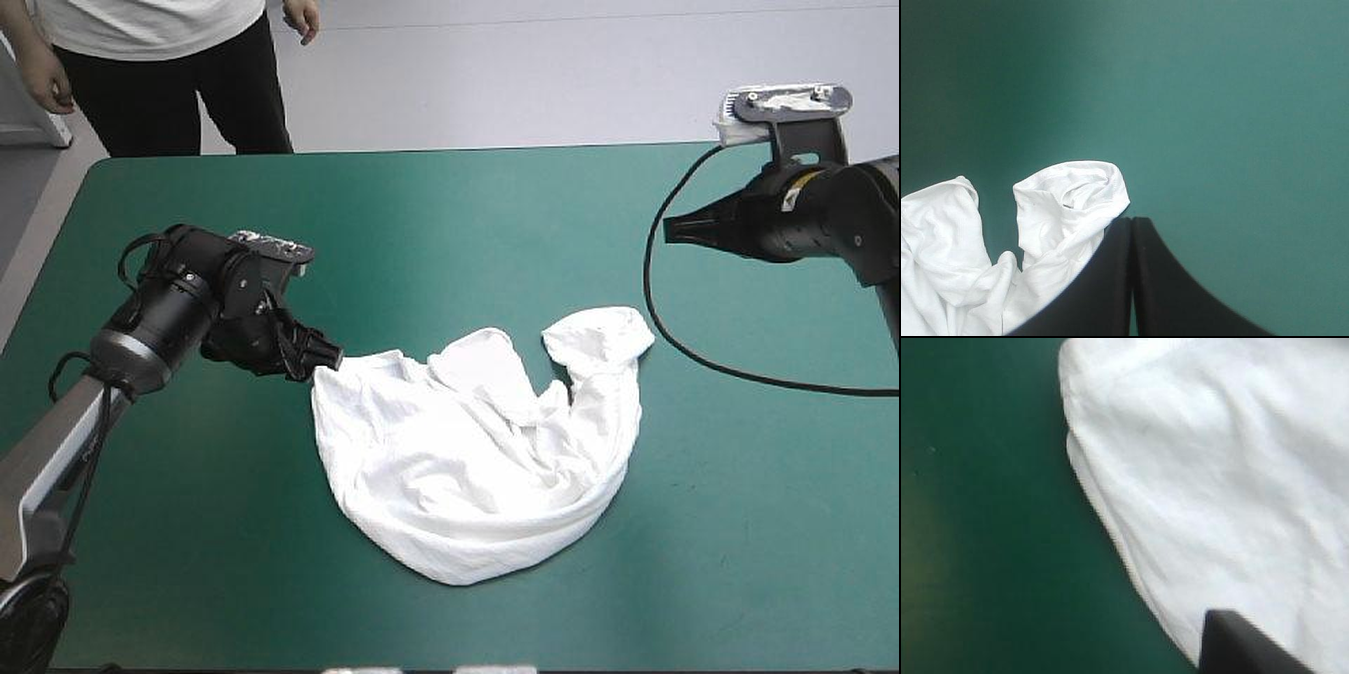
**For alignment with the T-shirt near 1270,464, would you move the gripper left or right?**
Right, I think.

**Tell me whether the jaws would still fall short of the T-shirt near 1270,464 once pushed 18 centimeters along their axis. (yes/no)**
No.

